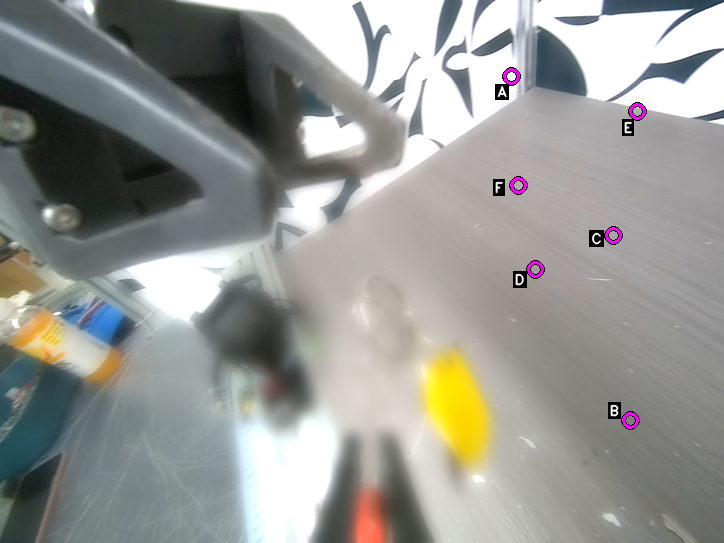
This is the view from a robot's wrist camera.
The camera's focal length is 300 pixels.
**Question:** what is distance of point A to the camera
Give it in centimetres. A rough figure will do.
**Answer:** 75

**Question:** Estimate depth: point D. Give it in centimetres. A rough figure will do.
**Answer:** 42

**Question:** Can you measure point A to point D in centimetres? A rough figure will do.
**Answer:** 57

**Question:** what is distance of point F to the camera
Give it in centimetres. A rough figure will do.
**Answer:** 53

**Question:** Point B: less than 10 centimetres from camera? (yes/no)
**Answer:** no

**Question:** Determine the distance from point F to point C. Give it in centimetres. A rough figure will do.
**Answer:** 17

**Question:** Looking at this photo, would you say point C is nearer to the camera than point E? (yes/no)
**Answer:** yes

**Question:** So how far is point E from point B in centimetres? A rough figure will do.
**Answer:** 54

